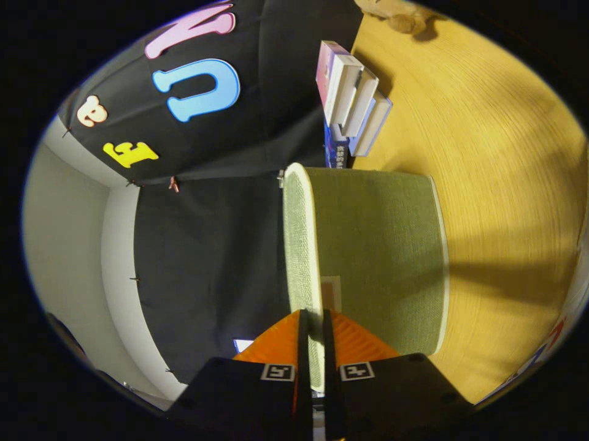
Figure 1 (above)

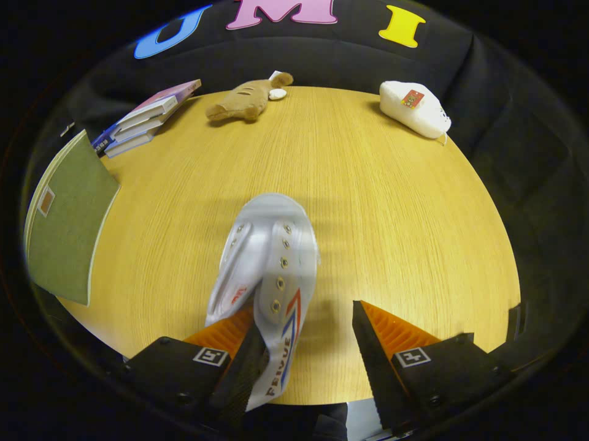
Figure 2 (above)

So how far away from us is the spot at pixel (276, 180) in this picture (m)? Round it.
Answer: 0.27 m
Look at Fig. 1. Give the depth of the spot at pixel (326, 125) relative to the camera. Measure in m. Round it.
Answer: 0.46 m
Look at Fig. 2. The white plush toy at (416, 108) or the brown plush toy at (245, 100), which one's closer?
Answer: the white plush toy
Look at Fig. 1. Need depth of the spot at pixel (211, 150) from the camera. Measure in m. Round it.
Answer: 0.94 m
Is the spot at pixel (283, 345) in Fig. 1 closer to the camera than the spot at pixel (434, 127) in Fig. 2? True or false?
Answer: true
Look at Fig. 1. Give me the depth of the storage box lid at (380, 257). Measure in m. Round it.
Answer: 0.17 m
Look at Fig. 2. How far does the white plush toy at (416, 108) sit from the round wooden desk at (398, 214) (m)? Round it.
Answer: 0.26 m
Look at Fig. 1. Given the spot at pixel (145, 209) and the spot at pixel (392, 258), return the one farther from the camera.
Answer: the spot at pixel (145, 209)
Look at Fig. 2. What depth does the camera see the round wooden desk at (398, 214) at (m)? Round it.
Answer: 0.24 m
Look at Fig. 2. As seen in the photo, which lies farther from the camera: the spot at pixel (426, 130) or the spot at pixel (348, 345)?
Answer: the spot at pixel (426, 130)
